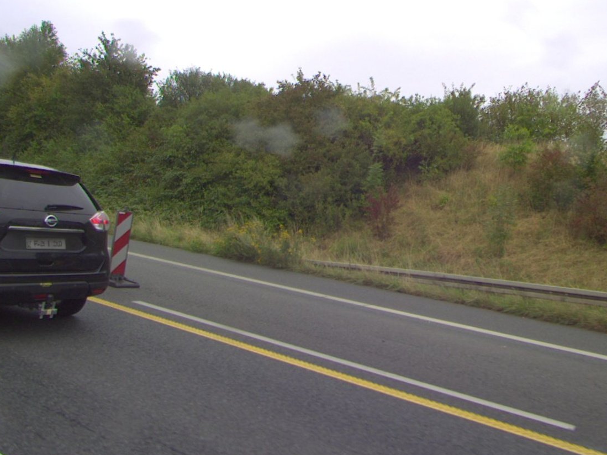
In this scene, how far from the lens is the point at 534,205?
1831 centimetres

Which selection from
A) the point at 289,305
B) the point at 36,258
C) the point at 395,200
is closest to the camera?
the point at 36,258

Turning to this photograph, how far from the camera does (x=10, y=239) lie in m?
5.04

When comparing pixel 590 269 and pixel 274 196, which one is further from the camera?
pixel 274 196

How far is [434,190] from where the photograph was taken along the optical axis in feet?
69.7

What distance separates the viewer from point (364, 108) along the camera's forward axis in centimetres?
2373

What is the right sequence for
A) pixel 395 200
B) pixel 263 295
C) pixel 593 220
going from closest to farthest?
1. pixel 263 295
2. pixel 593 220
3. pixel 395 200

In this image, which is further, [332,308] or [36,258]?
[332,308]

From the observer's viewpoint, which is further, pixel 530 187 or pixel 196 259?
pixel 530 187

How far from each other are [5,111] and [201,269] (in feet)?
125

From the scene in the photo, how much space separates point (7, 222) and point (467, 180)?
18750 mm

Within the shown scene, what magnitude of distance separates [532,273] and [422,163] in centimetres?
970

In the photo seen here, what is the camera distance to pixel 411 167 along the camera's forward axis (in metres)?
23.5

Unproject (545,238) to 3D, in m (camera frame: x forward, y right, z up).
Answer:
(16.52, 7.67, -0.36)

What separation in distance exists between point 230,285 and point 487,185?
1275cm

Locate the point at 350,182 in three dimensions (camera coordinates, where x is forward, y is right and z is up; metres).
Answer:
(21.14, 1.89, 1.68)

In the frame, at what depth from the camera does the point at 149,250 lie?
16299 mm

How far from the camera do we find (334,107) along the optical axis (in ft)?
78.6

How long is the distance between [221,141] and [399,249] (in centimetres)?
1120

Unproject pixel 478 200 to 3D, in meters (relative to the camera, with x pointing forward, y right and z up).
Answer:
(18.26, 6.04, 0.91)

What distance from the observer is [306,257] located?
1576cm

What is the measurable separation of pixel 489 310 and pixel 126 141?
999 inches

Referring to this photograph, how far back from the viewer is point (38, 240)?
519cm
